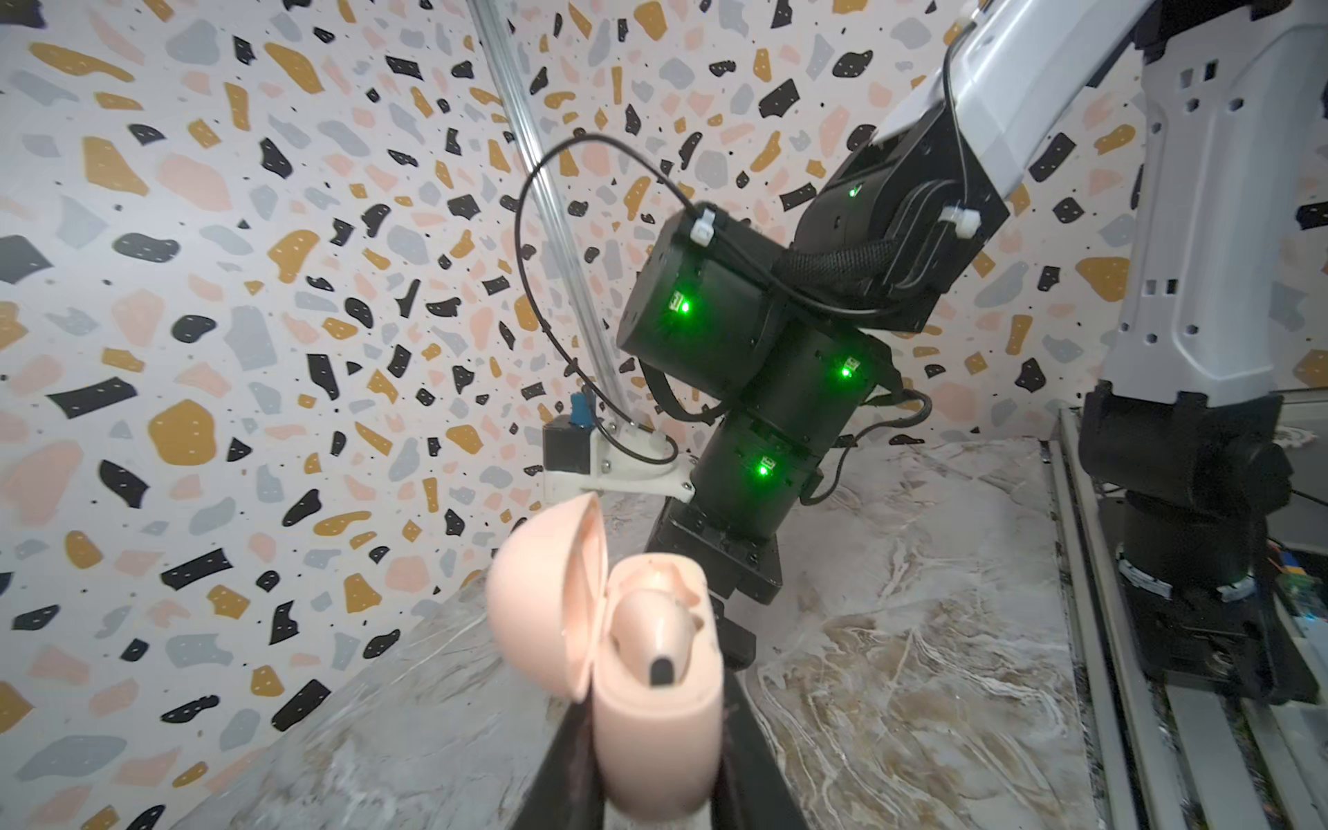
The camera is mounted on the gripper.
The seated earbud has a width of 13mm.
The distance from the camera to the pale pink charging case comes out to 73mm.
